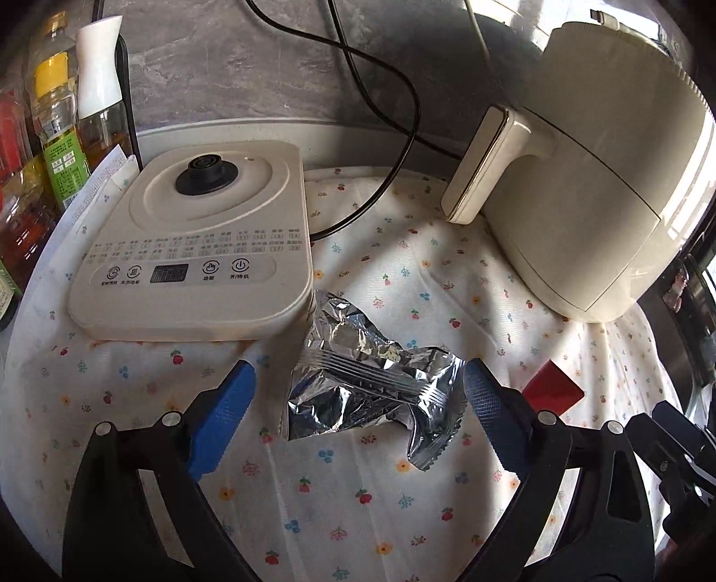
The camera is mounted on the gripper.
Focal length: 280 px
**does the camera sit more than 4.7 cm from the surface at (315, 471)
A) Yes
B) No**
A

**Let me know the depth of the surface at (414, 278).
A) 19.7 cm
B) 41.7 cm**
A

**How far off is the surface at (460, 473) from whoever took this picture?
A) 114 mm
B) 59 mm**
A

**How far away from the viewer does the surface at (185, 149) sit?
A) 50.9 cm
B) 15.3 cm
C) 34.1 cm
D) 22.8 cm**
D

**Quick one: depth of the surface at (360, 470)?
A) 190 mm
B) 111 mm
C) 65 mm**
B

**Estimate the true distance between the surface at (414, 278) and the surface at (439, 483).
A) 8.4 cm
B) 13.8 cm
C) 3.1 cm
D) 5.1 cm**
B

